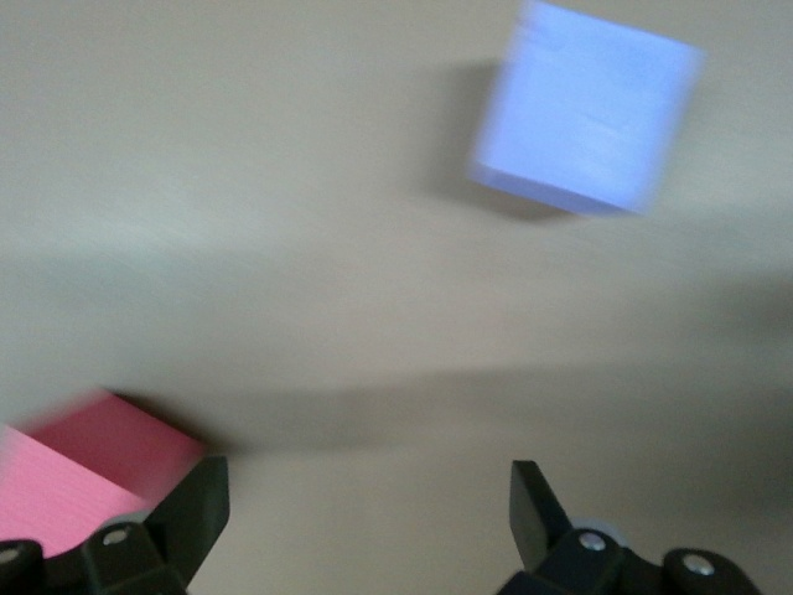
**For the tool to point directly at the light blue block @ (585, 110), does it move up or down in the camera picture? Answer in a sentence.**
From the wrist cam's viewpoint, getting the tool on the light blue block @ (585, 110) means going up.

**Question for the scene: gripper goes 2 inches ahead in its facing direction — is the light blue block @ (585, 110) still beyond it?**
No

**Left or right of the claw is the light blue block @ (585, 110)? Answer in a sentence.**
To grasp the light blue block @ (585, 110), the jaws have to slide right.

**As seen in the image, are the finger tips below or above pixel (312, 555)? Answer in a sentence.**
In the image, the finger tips are above pixel (312, 555).

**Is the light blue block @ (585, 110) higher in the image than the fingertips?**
Yes.

